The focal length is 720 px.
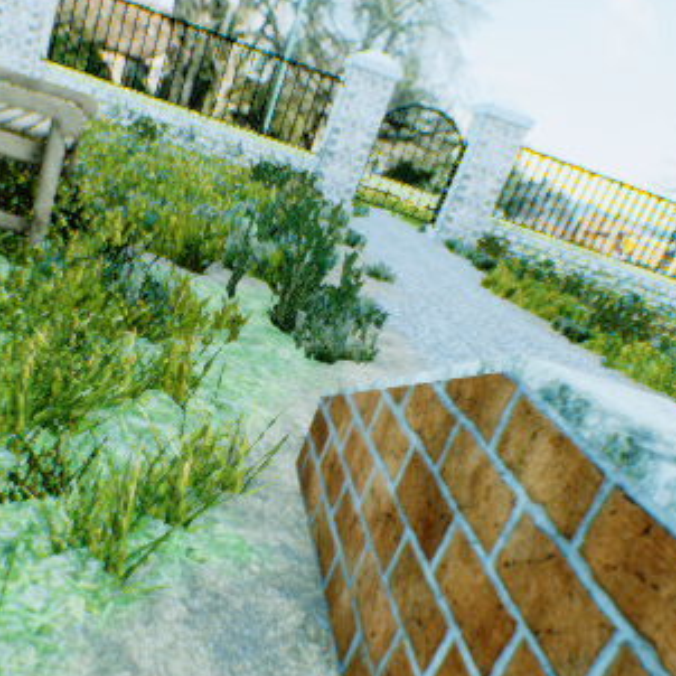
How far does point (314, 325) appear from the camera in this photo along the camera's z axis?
3824 mm

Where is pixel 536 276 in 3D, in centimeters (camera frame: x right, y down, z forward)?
(262, -78, 1038)

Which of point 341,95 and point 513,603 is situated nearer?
point 513,603

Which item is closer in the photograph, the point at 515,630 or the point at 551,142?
the point at 515,630

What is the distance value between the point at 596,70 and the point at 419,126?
14724mm

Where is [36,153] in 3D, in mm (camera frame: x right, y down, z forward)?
(-1359, -816, 3126)

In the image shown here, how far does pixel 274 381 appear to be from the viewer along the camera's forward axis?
2.97 meters

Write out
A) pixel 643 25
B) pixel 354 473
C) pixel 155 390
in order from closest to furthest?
pixel 354 473
pixel 155 390
pixel 643 25

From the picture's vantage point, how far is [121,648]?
1.24 metres

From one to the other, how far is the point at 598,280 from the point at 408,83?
56.3 metres

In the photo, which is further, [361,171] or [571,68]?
[571,68]

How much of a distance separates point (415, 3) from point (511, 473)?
69.1 m

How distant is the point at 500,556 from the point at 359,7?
6881 cm

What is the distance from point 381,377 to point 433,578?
2206 millimetres

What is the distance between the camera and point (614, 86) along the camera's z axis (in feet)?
215

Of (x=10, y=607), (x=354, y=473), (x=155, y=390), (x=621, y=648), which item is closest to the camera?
(x=621, y=648)

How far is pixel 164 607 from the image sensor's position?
1390 mm

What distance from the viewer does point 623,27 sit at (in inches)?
2525

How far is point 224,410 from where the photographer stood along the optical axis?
2479 millimetres

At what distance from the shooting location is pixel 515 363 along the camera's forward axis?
1155 mm

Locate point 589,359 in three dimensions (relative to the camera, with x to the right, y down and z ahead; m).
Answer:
(2.05, 0.22, 6.35)

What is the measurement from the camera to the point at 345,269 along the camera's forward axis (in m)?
3.93

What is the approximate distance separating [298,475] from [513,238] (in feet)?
39.1
